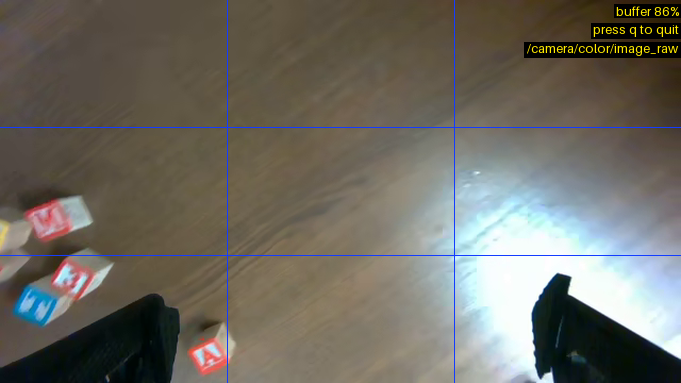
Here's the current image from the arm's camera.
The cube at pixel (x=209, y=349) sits 33.1 cm from the camera.
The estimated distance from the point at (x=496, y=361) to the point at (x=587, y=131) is 27.2 cm.
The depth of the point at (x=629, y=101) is 36.1 cm.
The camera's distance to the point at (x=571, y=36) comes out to 34.8 cm.
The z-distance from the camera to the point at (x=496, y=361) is 38.9 cm.
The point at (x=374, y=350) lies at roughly 37.6 cm from the camera.
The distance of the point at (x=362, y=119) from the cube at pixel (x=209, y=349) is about 26.8 cm.
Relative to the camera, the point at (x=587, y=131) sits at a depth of 36.2 cm.
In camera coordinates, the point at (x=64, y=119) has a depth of 32.1 cm.
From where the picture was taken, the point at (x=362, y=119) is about 34.3 cm away.
